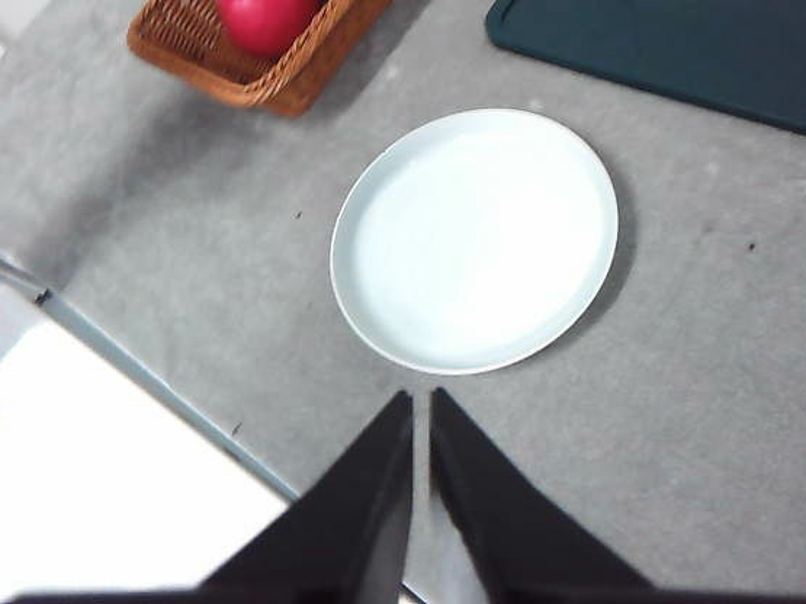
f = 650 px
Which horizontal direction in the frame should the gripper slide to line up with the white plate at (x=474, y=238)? Right
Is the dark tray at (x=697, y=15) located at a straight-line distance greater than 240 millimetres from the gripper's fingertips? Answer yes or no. Yes
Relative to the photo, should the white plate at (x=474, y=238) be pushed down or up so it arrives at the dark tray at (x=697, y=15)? Up
